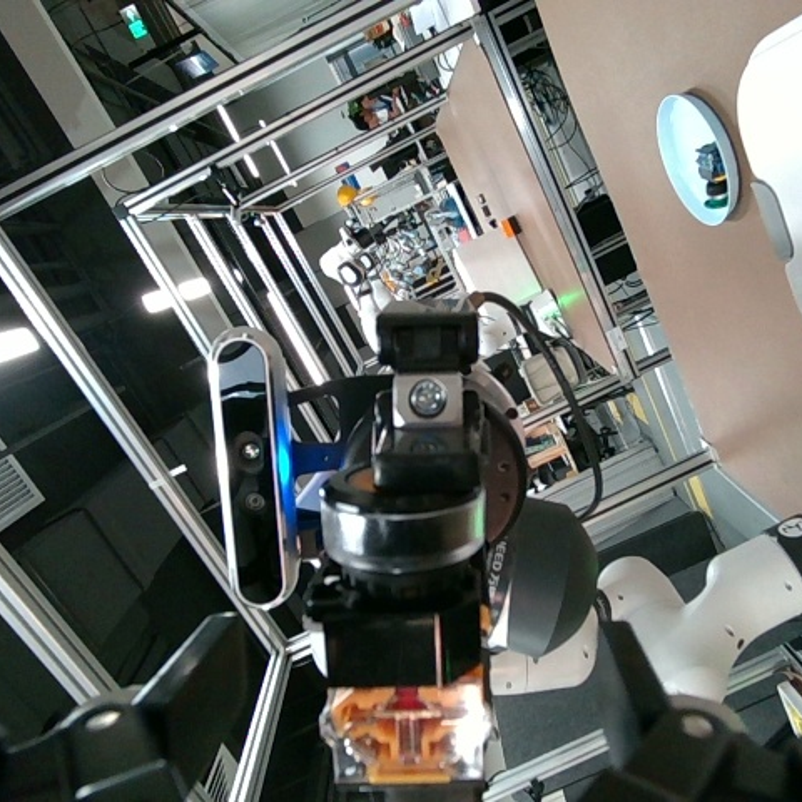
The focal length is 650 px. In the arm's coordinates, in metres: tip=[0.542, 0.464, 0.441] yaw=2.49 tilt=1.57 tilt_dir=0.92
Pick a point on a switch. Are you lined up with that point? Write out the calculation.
Switch: pixel (405, 736)
Going straight down, the gripper lands at: (490, 607)
Error right in the image ≈ 0.013 m, ignoring height (the point only appears left of the landing spot because of the viewpoint)
Error up in the image ≈ 0.016 m, ignoring height (the point only appears below the landing spot because of the viewpoint)
Image right, in the arm's axes = (cos(yaw), sin(yaw)) = (cos(2.49), sin(2.49)) = (-0.795, 0.606)
Image up, in the arm's axes = (-sin(yaw), cos(yaw)) = (-0.606, -0.795)
Move = error right × image right + error up × image up = 0.013 × (-0.795, 0.606) + 0.016 × (-0.606, -0.795) = (-0.020, -0.005) m
Goal = tip + move = (0.542, 0.464) + (-0.020, -0.005) = (0.522, 0.459) m
Length of the move = √((-0.020)² + (-0.005)²) = 0.021 m
Lined up (within 0.02 m)? 0.021 ≥ 0.02, so no
